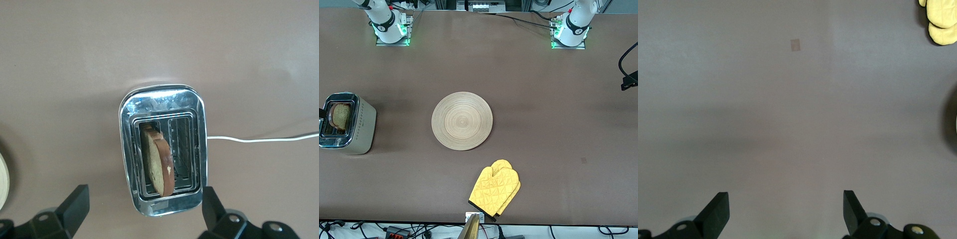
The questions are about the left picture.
How wide is the toaster at [130, 150], so I know how far to open the claw? [inches] Reply in plain English.
=> Something like 6.1 in.
Okay, and how long is the toaster at [130, 150]? [inches] Reply in plain English.
=> It's 9.7 in long.
Please report the distance between the lens and the toaster at [130, 150]. [inches] Reply in plain English.
=> I'd estimate 13.4 in.
